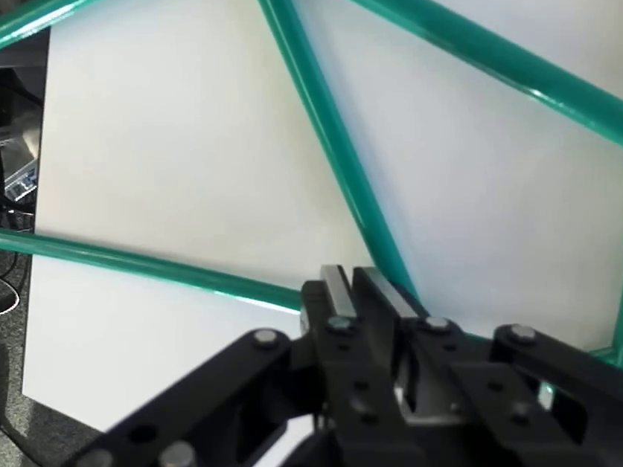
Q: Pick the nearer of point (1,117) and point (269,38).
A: point (269,38)
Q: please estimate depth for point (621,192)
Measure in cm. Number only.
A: 15.7
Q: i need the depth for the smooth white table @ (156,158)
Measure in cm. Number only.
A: 18.0
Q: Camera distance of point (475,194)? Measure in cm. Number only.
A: 16.5
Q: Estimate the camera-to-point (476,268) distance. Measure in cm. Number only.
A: 17.2
